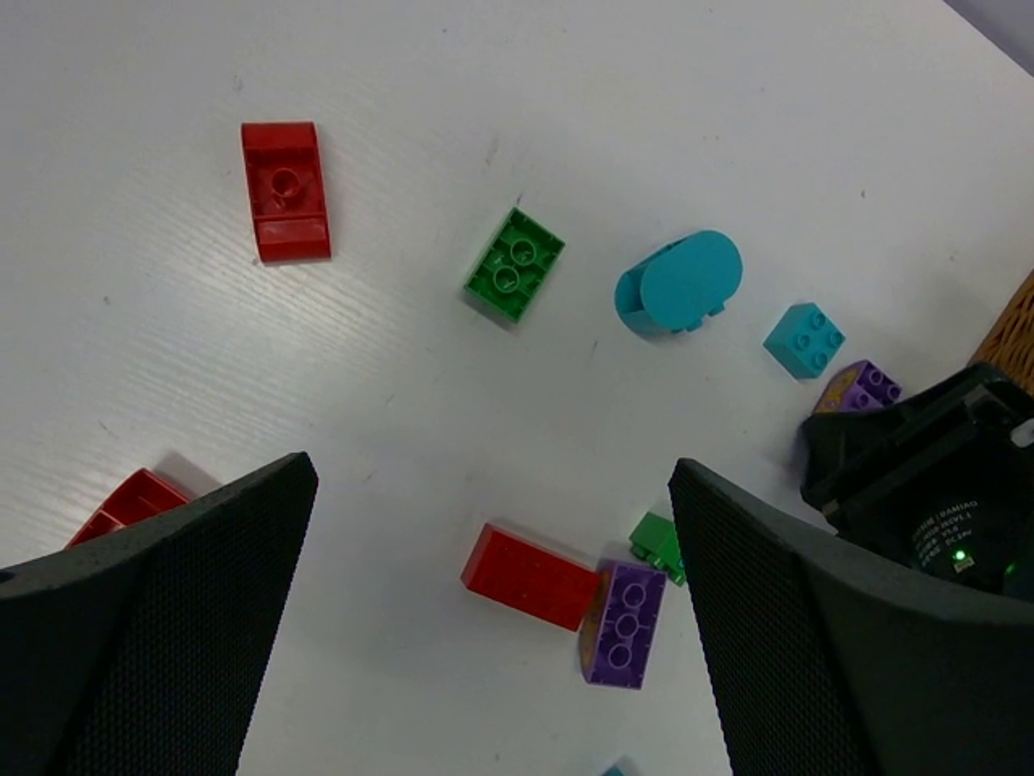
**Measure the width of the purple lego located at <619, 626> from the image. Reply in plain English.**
I'd estimate 3.6 cm.

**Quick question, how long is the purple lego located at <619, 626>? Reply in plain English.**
Looks like 6.4 cm.

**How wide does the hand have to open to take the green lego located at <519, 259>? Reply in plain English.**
3.0 cm wide.

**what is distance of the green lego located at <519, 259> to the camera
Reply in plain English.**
31.6 cm, roughly.

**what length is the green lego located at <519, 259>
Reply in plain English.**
It's about 4.7 cm long.

